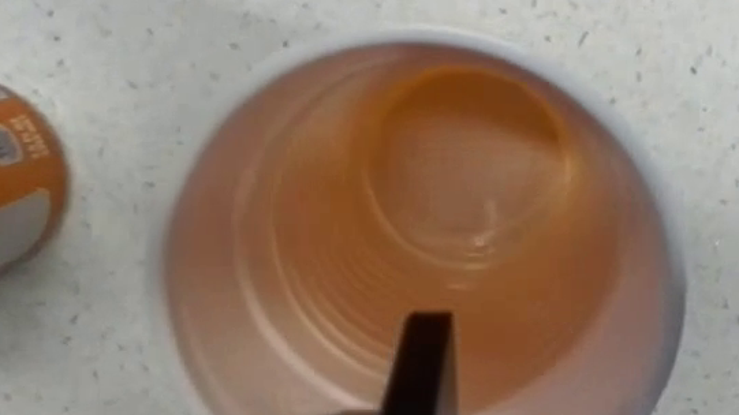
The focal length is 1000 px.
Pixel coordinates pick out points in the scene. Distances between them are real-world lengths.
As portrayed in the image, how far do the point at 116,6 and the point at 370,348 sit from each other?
0.12 meters

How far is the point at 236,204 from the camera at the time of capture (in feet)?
0.73

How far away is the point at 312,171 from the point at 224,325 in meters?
0.06

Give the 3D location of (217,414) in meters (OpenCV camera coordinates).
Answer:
(-0.029, 0.040, 0.201)

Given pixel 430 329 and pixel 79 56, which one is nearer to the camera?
pixel 430 329

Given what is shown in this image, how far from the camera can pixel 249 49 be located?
29.0 cm

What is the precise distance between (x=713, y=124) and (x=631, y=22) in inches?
1.47

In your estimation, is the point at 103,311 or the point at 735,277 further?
the point at 103,311

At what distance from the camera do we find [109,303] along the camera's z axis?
31.2 cm

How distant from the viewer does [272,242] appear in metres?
0.23

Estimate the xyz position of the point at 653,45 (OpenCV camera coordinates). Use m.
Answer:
(0.079, -0.045, 0.272)

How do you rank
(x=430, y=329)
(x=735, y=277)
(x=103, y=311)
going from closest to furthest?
1. (x=430, y=329)
2. (x=735, y=277)
3. (x=103, y=311)

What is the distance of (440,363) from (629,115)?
16.0 centimetres

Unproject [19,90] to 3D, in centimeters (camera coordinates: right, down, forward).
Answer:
(-9.6, -3.2, 30.3)

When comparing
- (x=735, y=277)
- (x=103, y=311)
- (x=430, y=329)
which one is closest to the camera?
(x=430, y=329)

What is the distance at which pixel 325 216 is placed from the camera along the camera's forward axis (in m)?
0.26

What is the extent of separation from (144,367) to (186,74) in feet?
0.29

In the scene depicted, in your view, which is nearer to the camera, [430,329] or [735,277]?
[430,329]

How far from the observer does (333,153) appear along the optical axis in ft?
0.88

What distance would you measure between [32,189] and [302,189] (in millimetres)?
80

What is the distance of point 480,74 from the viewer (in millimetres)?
280

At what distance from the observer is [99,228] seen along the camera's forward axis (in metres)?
0.31

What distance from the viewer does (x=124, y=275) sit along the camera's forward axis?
31.0 cm
